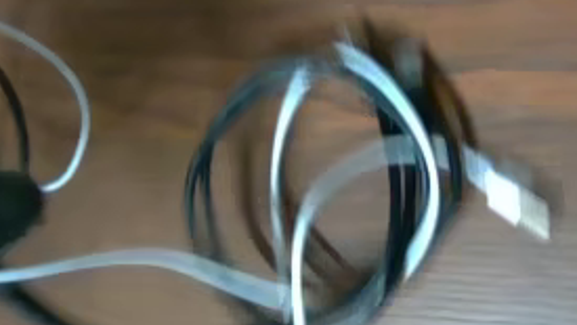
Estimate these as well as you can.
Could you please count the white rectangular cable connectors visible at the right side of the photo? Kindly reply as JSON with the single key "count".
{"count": 1}
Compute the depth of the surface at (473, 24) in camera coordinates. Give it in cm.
25.9 cm
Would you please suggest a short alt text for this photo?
Blurry coiled black and white cables
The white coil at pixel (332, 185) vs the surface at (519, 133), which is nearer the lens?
the surface at (519, 133)
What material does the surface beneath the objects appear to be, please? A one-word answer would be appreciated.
Wood
